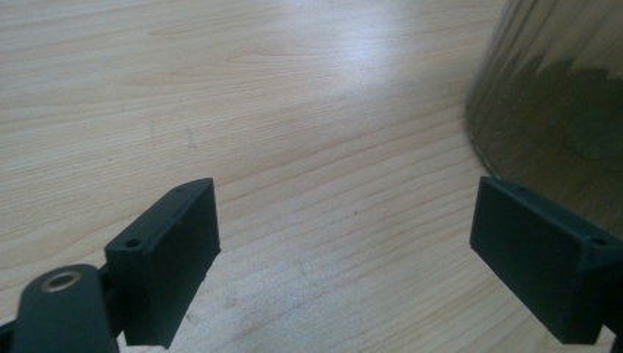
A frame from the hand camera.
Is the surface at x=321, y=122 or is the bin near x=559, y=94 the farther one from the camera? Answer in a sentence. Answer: Between the surface at x=321, y=122 and the bin near x=559, y=94, the one lying at greater depth is the surface at x=321, y=122.
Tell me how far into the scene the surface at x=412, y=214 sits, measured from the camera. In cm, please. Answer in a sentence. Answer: Looking through the camera, the surface at x=412, y=214 is about 17.1 cm away.
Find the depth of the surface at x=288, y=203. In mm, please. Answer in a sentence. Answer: From the lens, the surface at x=288, y=203 is about 170 mm away.
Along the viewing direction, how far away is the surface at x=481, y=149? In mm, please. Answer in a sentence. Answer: Along the camera's viewing axis, the surface at x=481, y=149 is 191 mm out.
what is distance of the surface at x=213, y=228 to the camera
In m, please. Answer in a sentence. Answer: The depth of the surface at x=213, y=228 is 0.095 m.
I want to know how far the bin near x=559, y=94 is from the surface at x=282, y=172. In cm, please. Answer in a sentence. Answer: As the crow flies, the bin near x=559, y=94 to the surface at x=282, y=172 is 13.7 cm.
